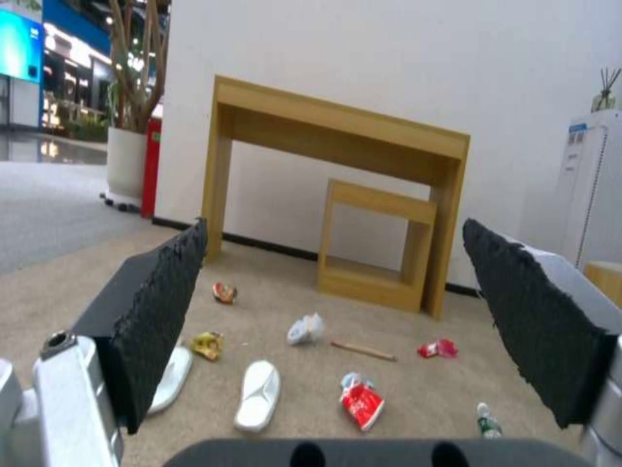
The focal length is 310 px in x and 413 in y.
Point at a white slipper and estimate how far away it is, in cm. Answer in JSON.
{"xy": [262, 380], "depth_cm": 84.2}
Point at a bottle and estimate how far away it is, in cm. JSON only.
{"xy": [489, 425], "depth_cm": 85.0}
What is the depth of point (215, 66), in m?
2.130
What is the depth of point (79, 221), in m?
1.932
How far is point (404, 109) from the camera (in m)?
2.170
